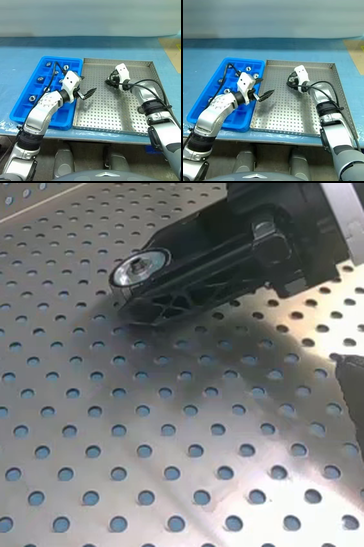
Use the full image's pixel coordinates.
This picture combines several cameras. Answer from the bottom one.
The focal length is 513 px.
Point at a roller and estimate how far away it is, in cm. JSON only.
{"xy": [141, 266], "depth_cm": 25.8}
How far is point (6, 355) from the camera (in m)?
0.251
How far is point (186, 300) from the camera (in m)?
0.235
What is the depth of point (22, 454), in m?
0.208
